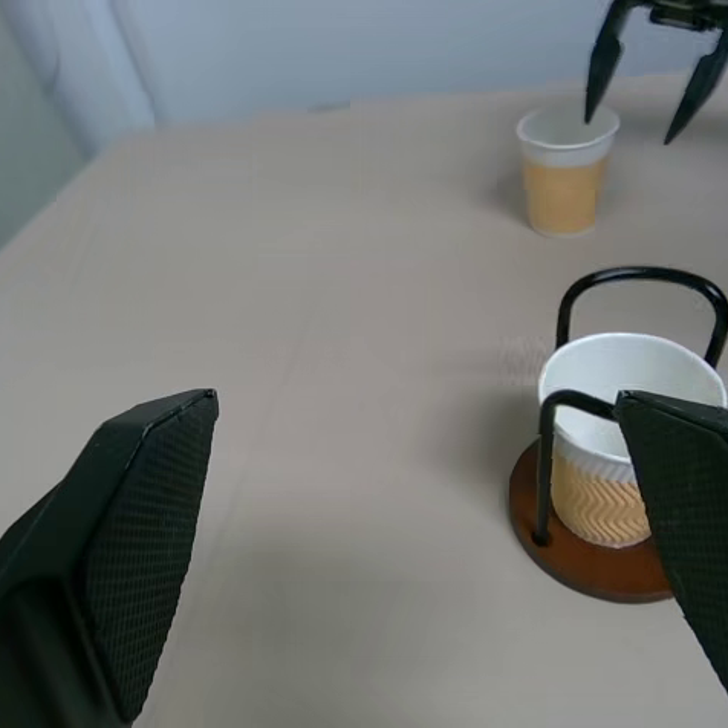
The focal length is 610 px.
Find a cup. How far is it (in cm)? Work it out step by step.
Pixel: (566, 150)
Endpoints: (524, 158), (602, 178)
Apparent span = sqrt((602 - 524)**2 + (178 - 158)**2) = 81 px
Real span ~ 6.0 cm
Distance from the camera = focal length * real span / apparent span = 610 * 6.0 / 81 = 45.2 cm
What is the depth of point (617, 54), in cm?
38.1
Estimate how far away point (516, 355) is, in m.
0.396
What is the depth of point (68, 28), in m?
0.854
